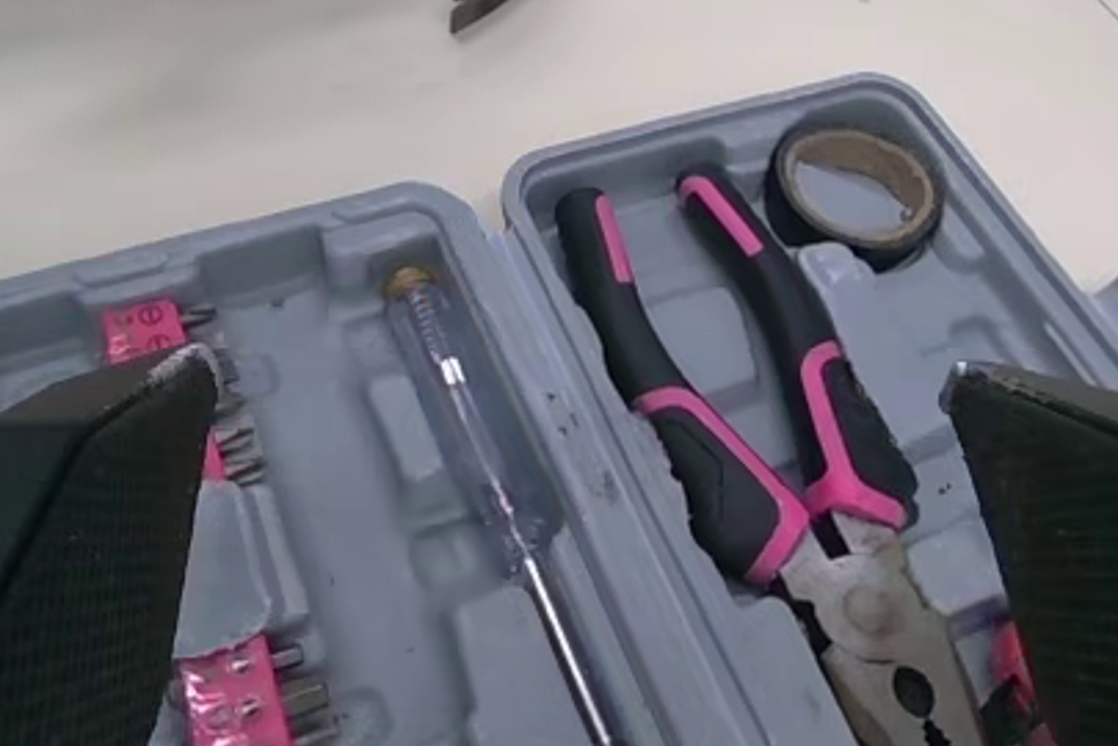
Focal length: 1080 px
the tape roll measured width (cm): 4.3
